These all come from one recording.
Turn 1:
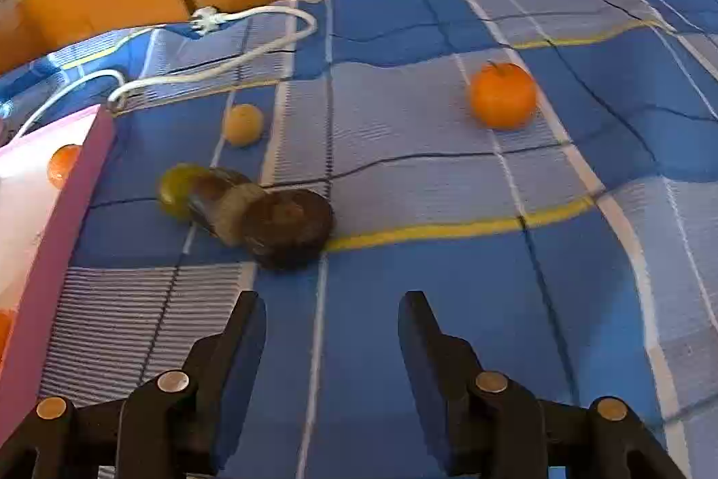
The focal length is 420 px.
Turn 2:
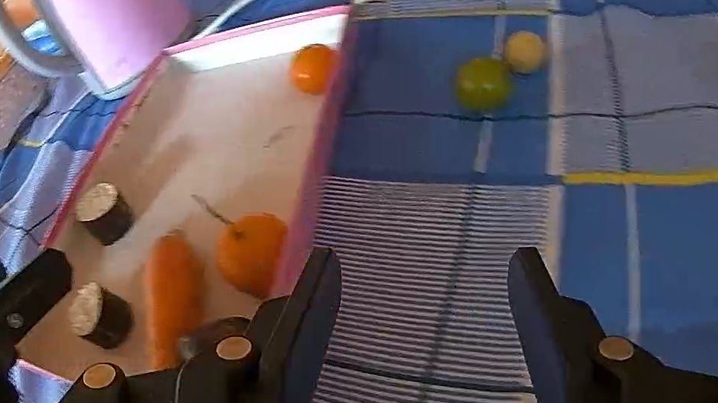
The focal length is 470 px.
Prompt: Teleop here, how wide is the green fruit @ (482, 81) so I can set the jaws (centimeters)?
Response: 3.3 cm.

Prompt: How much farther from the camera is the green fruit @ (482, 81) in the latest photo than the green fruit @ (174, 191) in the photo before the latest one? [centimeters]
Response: 4.8 cm.

